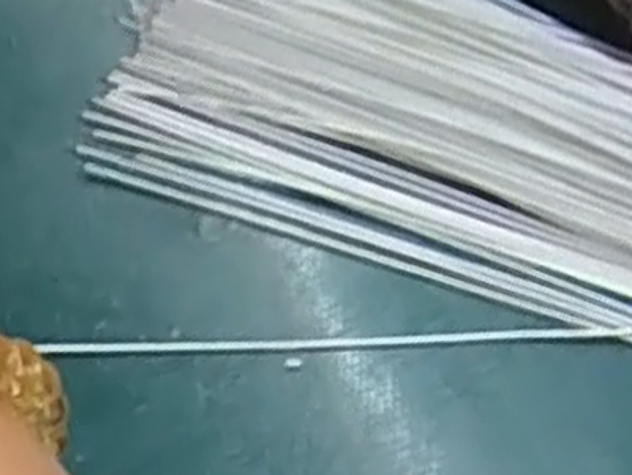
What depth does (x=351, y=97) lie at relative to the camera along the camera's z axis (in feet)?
0.885

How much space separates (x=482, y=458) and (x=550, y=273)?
4.4 centimetres

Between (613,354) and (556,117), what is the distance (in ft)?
0.181

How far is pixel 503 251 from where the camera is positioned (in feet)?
0.830

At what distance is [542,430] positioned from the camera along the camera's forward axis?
0.232 metres

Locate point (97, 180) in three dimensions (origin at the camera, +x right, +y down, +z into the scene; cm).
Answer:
(-4.8, -1.3, 26.3)

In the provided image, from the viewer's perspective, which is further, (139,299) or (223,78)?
(223,78)

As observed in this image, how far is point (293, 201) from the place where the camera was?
0.261m

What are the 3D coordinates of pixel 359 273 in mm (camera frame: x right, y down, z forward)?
(9, 8, 251)

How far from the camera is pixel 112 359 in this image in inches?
9.25

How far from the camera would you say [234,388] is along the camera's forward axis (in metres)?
0.233

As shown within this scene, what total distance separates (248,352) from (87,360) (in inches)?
1.25

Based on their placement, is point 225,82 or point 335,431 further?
point 225,82

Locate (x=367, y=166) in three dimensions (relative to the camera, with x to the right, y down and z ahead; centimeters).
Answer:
(1.1, -1.6, 26.4)

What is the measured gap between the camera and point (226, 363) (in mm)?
236

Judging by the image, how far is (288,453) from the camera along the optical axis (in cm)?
22.6

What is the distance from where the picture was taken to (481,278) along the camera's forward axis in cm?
25.0

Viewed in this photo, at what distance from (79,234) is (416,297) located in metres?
0.073

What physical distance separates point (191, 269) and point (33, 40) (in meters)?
0.079

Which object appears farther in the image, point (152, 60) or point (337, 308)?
point (152, 60)

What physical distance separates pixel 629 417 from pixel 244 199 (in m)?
0.091
